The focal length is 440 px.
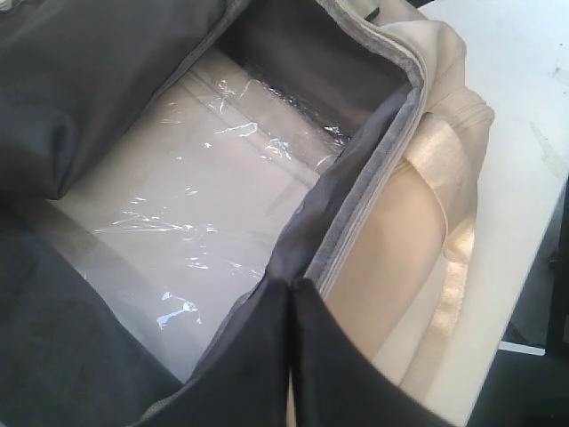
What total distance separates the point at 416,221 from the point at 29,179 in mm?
243

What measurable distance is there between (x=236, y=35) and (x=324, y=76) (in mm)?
98

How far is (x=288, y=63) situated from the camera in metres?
0.382

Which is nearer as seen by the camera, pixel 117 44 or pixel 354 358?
pixel 354 358

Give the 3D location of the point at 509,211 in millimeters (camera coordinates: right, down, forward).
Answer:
(212, 17, 413)

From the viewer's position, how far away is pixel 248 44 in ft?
1.312

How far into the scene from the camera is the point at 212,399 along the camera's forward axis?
6.5 cm

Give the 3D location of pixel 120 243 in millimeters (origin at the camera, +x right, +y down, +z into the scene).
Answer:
(-113, 34, 305)

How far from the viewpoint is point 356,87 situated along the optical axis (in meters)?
0.345

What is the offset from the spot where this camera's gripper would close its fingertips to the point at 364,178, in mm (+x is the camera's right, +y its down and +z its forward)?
(47, -41, 141)

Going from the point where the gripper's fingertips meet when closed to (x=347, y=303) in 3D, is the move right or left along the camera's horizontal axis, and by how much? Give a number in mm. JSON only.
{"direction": "right", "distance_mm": 40}

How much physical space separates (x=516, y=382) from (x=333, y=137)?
1.292ft

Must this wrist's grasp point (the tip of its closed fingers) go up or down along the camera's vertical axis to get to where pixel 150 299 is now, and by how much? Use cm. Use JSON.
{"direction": "down", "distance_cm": 3.8}

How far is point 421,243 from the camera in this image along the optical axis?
1.002 ft

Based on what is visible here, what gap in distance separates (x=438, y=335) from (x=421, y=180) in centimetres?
13.1

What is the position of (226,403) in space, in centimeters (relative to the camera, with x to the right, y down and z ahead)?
(-0.8, 3.0, 6.4)

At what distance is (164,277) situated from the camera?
301 millimetres

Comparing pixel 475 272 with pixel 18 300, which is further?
pixel 475 272

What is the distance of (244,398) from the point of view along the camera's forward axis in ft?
0.215

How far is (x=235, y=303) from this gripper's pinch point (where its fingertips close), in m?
0.189

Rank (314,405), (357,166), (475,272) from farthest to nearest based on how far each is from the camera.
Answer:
(475,272) > (357,166) > (314,405)

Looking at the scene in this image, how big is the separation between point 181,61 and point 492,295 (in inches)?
12.61

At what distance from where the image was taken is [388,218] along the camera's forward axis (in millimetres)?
299

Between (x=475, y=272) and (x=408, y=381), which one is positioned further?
(x=475, y=272)

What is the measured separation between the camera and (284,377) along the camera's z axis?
2.98 inches

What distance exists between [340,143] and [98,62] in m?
0.201

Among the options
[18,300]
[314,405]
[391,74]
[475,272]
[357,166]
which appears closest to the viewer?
[314,405]
